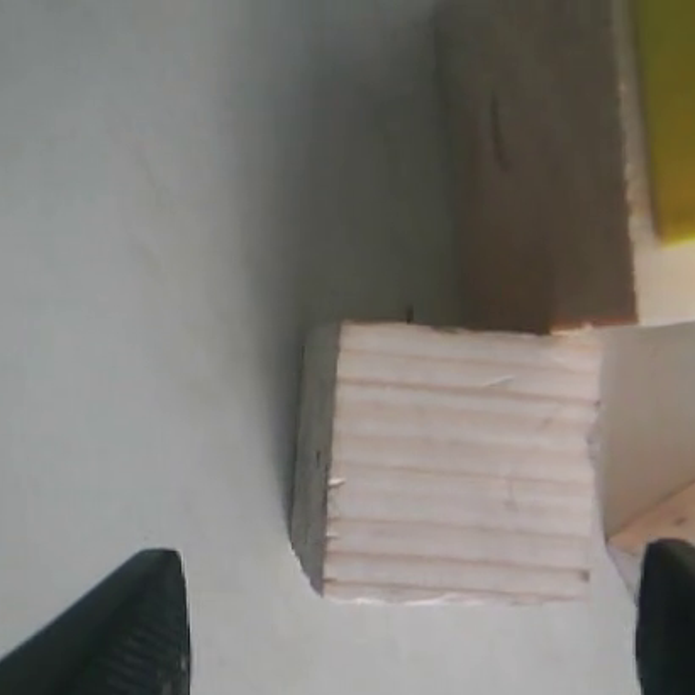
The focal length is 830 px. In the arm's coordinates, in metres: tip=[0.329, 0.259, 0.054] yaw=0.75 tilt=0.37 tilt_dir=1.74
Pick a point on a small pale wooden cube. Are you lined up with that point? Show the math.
Small pale wooden cube: pixel (446, 473)
Spot straight below the gripper: (378, 558)
Error right in the picture ≈ 0.013 m
Error up in the picture ≈ 0.014 m
Picture right, in the arm's axes = (cos(yaw), sin(yaw)) = (cos(0.75), sin(0.75)) = (0.732, 0.682)
Picture up, in the arm's axes = (-sin(yaw), cos(yaw)) = (-0.682, 0.732)
Move = error right × picture right + error up × picture up = 0.013 × (0.732, 0.682) + 0.014 × (-0.682, 0.732) = (0.000, 0.019) m
New position = tip + move = (0.329, 0.259) + (0.000, 0.019) = (0.329, 0.278) m
Length of the move = √(0.000² + 0.019²) = 0.019 m
Lined up (within 0.02 m)? 0.019 < 0.02, so yes
